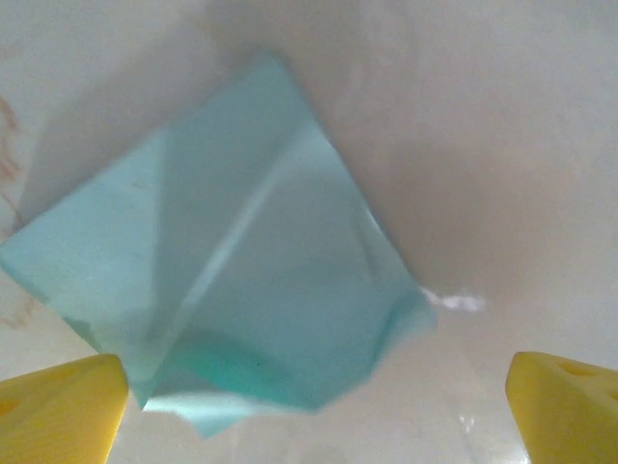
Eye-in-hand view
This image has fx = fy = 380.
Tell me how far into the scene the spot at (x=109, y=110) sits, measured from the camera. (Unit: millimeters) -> That's 77 millimeters.
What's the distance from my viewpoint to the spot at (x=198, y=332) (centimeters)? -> Maybe 10.1 centimeters.
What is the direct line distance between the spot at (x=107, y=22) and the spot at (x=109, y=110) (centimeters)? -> Just about 1.6 centimeters.
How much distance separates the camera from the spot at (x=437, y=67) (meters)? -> Roughly 0.077 meters from the viewpoint.
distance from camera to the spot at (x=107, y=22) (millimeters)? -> About 71 millimeters.
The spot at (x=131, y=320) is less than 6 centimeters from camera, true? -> no
